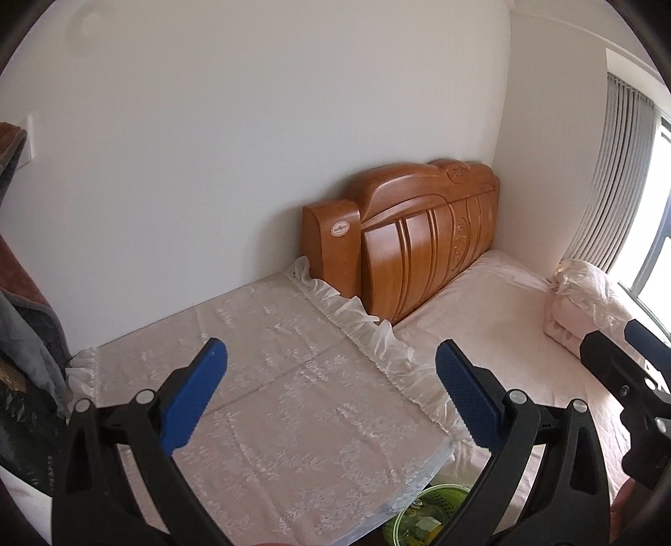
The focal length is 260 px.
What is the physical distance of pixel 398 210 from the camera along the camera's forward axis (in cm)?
77.2

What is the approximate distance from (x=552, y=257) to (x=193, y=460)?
2.013 metres

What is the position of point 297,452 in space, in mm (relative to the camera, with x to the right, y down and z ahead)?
(-53, 285, 337)

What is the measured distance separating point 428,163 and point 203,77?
2.802 feet

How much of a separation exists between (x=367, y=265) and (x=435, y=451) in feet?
1.703

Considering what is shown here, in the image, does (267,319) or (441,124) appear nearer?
(267,319)

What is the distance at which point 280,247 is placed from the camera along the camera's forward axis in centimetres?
68.6

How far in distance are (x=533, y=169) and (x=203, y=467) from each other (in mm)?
2021

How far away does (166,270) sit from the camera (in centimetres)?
50.5

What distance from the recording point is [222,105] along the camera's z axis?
1.338 ft

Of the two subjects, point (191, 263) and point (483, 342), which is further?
point (483, 342)

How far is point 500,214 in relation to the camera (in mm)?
1485

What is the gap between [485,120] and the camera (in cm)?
108.8

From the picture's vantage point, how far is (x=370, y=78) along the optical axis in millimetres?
577

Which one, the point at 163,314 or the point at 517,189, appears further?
the point at 517,189

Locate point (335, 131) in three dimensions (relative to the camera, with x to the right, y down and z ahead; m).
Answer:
(0.012, -0.374, 0.609)

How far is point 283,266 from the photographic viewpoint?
2.378ft
